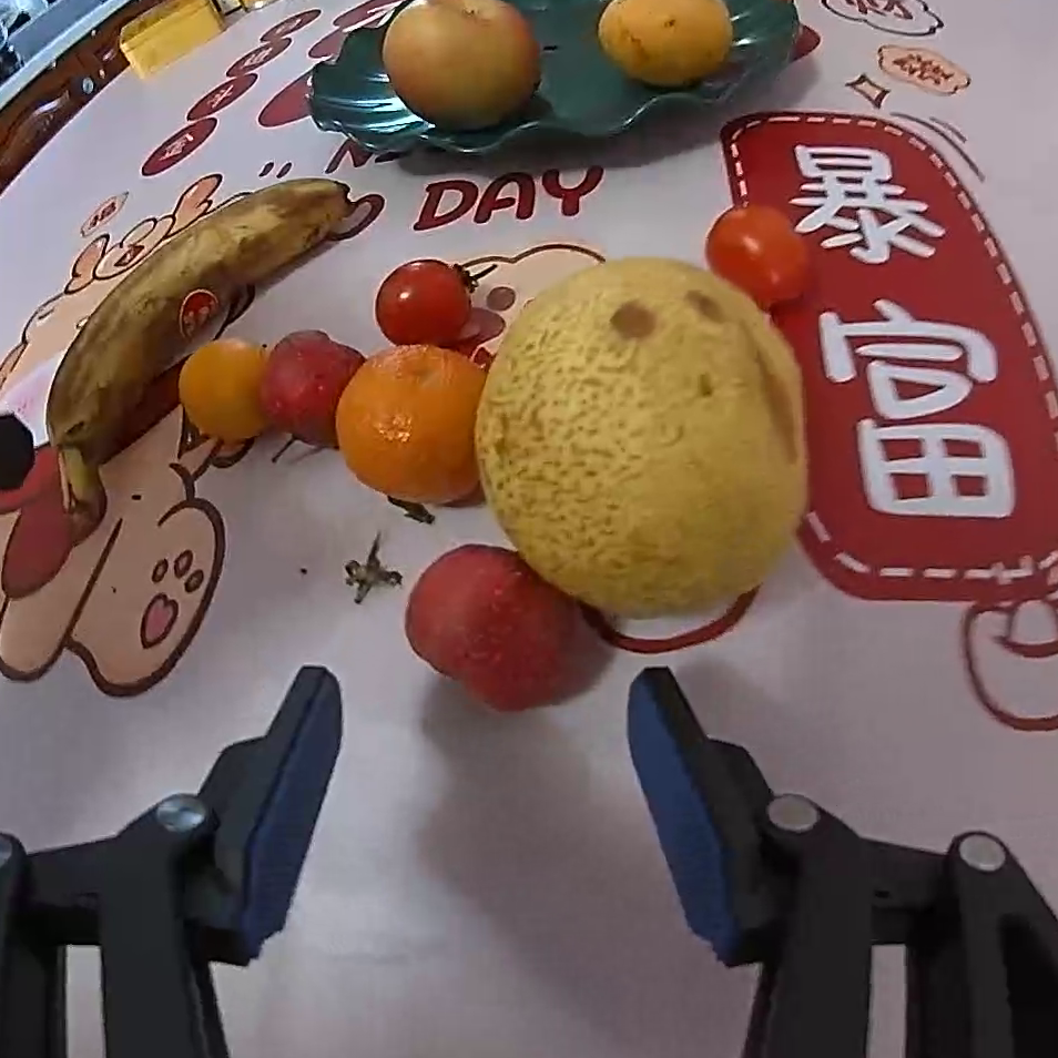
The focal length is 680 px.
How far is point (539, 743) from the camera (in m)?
0.137
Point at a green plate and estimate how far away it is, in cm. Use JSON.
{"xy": [582, 94], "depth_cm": 25.0}
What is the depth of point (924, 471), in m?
0.141
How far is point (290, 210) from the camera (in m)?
0.225
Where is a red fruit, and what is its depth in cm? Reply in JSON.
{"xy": [305, 379], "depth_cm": 17.0}
